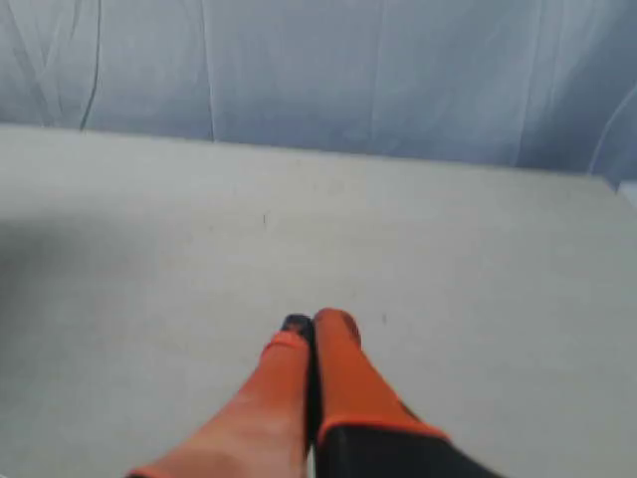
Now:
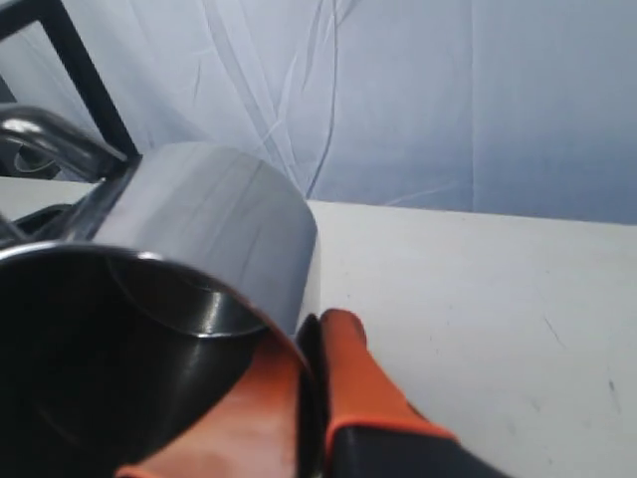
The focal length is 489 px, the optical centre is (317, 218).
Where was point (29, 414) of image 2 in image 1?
out of view
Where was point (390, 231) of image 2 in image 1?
[133, 148]
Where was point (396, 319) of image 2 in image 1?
[122, 190]
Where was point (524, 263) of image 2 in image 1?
[229, 165]
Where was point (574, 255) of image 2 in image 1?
[264, 163]
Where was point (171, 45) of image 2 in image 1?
out of view
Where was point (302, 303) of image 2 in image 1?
moved
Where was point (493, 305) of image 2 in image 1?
[199, 184]
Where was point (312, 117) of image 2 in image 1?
[78, 67]
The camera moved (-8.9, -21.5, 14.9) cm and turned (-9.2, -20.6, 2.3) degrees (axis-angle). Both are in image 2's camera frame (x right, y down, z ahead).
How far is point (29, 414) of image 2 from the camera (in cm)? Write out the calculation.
In image 1: out of view, so can't triangulate
Depth ≈ 12.3 cm
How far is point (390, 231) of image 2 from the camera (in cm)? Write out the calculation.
In image 1: (133, 148)
Lens distortion: small
With the camera's turn undone = (133, 148) rotated by (9.2, 20.6, -2.3) degrees = (310, 76)
Parallax in y = 76 - 231 = -155 px
Pixels from centre = 76 - 218 = -142 px
Depth = (focal length * move down - pixels from centre * move ahead) / parallax = (489 * (-21.5) - (-142) * 14.9) / (-155) = (-10513.5 - (-2115.8)) / (-155) = -8397.7 / (-155) = 54.2 cm
